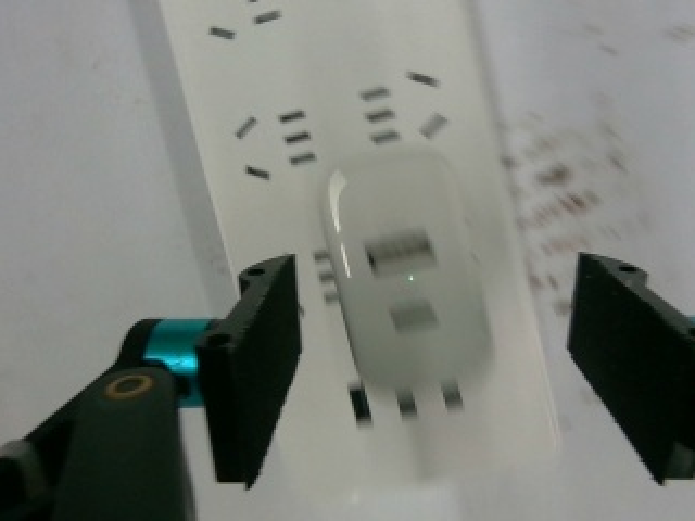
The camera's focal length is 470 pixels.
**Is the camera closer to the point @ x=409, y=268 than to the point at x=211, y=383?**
no

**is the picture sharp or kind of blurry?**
kind of blurry

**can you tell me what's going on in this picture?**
a black gripper with a shiny teal part is open around a rounded whitish object sitting on a pale panel with dark slot-like marks, on a white surface with some brownish smudges.

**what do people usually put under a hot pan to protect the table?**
a trivet

